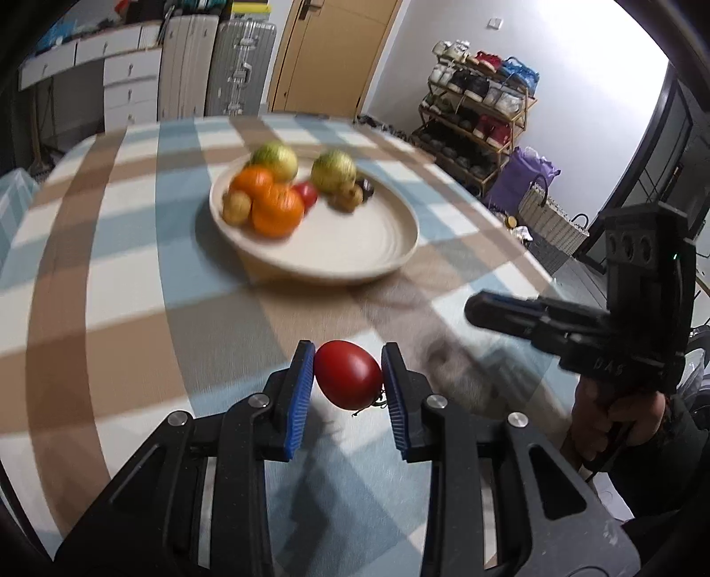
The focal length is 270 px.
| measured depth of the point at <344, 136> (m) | 0.474 |
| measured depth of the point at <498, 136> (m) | 1.250 |
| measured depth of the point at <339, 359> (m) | 0.109 |
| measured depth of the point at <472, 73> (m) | 1.190 |
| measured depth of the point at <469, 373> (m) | 0.189 |
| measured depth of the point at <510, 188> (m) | 1.234 |
